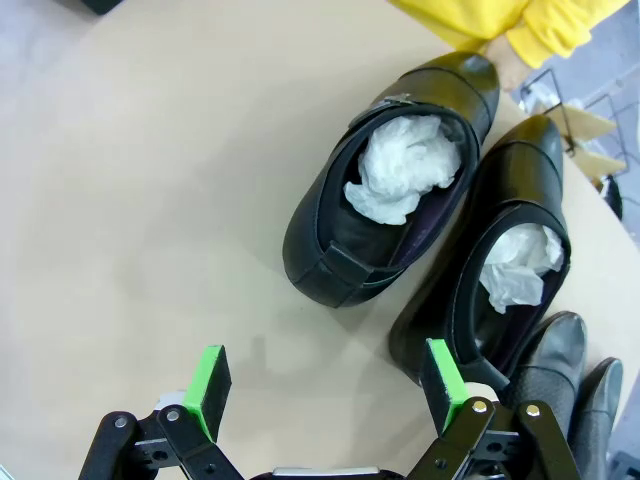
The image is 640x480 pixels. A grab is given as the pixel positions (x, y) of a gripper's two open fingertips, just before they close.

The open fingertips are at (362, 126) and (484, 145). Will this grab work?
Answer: No

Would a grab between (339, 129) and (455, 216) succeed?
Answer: Yes

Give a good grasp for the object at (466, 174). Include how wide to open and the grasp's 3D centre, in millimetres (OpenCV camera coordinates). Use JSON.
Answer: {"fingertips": [[365, 106], [473, 185]], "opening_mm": 86, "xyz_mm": [64, -64, 218]}

